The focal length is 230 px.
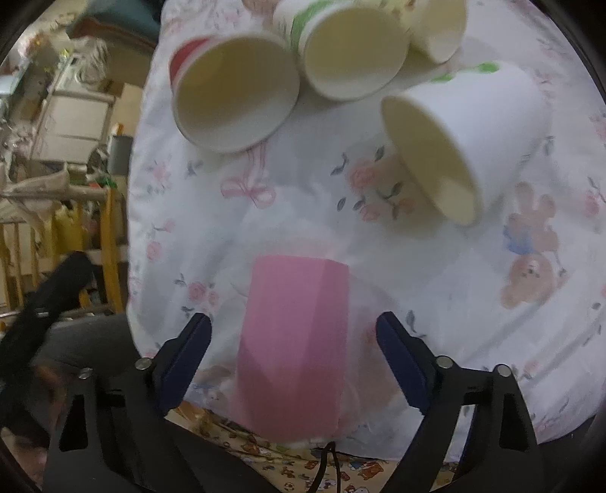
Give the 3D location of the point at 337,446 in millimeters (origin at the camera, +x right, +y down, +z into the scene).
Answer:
(36, 158, 139)

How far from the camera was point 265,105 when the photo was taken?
0.458 ft

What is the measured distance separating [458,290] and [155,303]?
0.249 m

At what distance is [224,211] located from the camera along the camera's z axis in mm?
176

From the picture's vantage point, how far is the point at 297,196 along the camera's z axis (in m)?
0.154

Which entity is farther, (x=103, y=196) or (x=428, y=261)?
(x=103, y=196)

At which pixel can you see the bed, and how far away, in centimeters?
(454,303), 10.9 centimeters

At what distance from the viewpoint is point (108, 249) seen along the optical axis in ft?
3.463

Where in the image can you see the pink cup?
[291, 341]

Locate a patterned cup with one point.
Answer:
(435, 27)

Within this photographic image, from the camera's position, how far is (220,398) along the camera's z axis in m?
0.177

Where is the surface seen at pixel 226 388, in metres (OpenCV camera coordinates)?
(-0.059, 0.119, 0.174)

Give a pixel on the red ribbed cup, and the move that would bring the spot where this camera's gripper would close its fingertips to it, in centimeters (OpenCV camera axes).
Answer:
[235,94], offset (-3.9, -13.9, -0.5)

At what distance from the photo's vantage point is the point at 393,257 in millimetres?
129

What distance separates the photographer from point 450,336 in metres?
0.108

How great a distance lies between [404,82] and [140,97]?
194.0 cm

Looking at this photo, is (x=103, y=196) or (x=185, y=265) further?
(x=103, y=196)

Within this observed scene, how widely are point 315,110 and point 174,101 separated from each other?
9.6 centimetres

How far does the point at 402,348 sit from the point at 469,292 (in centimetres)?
6.4

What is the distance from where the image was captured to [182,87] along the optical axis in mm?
93

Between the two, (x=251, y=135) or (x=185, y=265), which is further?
(x=185, y=265)

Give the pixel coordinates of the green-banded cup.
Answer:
[352, 57]
